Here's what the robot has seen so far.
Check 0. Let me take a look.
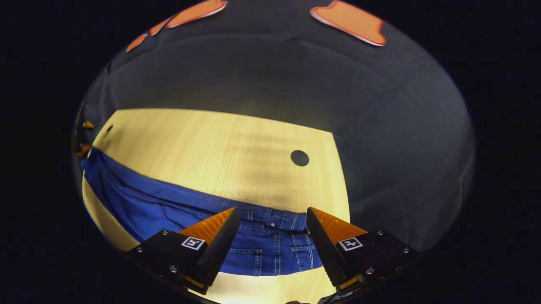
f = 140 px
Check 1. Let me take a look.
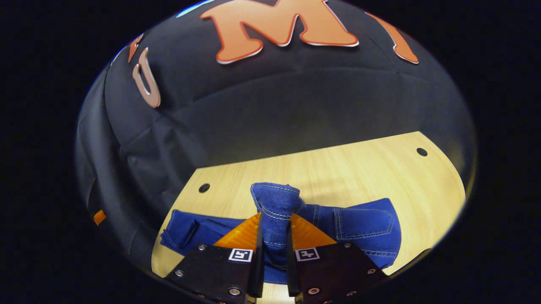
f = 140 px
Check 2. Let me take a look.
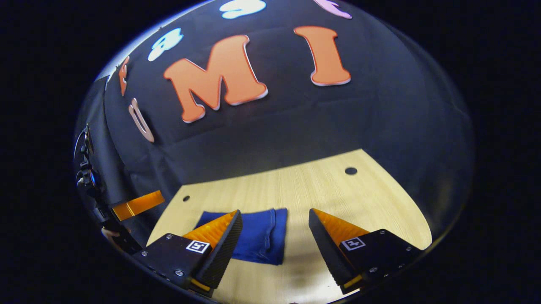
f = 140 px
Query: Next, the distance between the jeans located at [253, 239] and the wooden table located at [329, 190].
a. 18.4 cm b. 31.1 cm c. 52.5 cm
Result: b.
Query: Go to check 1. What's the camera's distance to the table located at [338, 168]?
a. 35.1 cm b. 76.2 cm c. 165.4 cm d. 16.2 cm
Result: a.
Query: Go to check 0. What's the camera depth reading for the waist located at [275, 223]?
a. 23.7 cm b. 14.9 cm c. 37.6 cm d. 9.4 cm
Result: a.
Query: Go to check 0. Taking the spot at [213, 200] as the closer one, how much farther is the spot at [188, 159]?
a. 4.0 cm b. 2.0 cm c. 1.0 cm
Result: a.
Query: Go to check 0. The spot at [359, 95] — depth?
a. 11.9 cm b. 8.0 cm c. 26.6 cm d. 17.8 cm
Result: c.
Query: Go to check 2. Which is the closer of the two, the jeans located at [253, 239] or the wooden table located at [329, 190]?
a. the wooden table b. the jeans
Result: b.
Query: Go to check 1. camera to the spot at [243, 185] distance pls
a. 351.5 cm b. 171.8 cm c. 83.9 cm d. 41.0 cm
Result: d.
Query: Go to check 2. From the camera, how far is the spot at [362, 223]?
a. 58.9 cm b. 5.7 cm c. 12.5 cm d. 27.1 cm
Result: d.
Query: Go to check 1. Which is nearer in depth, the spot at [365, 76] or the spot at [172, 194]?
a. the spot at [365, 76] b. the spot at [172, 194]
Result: a.
